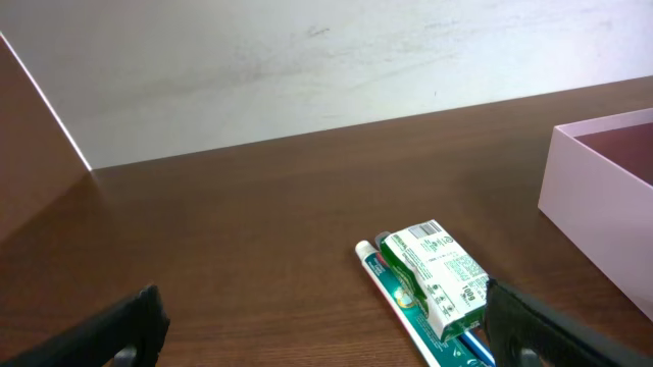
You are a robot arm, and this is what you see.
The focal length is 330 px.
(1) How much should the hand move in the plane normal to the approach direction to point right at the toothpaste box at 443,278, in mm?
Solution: 85 to the right / 95 down
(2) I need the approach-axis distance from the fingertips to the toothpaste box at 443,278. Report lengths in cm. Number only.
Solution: 11
